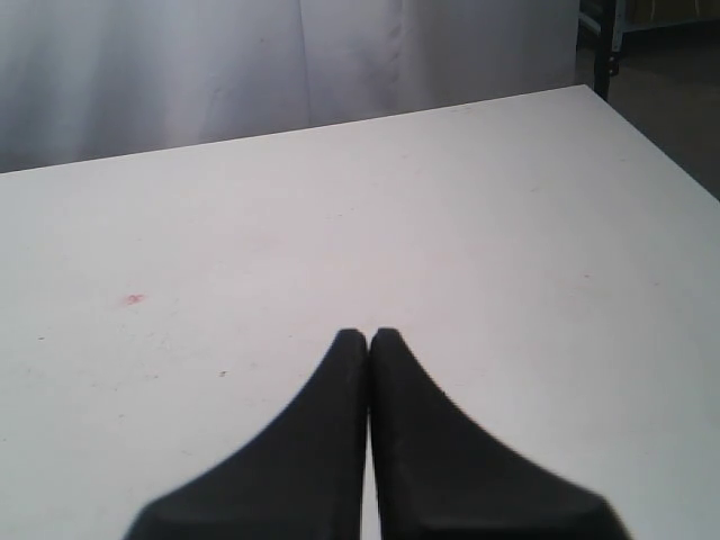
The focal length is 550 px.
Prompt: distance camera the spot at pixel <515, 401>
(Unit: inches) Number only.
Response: 12.7

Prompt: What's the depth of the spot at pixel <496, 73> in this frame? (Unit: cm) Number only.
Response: 79.5

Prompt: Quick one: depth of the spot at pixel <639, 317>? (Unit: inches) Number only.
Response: 14.3

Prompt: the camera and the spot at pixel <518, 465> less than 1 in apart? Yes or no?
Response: no

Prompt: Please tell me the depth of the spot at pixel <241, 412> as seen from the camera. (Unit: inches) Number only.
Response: 13.4

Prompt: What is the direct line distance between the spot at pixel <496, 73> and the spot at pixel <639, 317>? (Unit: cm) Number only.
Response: 52.2

